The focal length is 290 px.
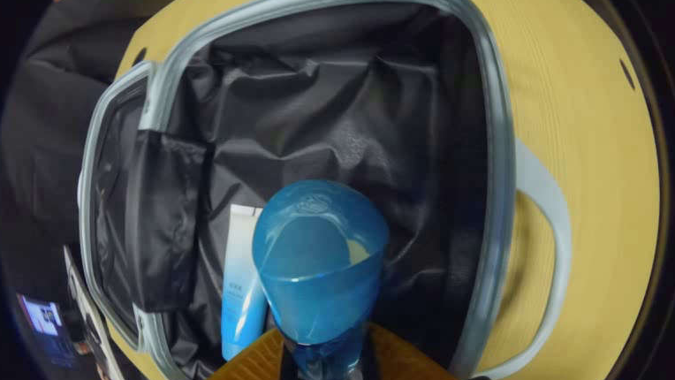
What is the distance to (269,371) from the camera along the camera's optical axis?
0.273 ft

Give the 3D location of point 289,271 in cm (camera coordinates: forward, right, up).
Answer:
(7.6, -1.4, -2.7)

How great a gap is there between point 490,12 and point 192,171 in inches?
11.74

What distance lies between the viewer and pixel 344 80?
0.598 feet

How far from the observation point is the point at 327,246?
8.1 centimetres

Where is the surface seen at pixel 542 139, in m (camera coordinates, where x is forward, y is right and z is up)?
(0.152, 0.142, 0.041)

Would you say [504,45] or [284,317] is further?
[504,45]

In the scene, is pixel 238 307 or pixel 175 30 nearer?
pixel 238 307

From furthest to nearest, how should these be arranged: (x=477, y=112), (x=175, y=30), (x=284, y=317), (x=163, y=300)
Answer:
1. (x=175, y=30)
2. (x=163, y=300)
3. (x=477, y=112)
4. (x=284, y=317)

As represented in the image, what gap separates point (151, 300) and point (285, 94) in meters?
0.22

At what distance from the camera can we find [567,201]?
143 millimetres

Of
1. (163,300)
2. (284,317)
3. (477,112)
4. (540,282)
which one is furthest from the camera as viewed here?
(163,300)

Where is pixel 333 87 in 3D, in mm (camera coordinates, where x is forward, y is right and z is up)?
(185, -2, 81)

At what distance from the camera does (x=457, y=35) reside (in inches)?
4.95

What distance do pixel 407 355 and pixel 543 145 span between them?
0.17m

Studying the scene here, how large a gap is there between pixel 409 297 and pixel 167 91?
264 mm

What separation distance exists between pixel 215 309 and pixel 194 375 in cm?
7.9

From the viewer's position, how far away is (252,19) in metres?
0.16

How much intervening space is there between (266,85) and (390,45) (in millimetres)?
105

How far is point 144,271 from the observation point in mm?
171

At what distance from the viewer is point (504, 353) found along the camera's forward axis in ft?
0.51

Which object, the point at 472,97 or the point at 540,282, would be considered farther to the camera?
the point at 540,282

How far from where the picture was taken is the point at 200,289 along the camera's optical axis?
207 mm
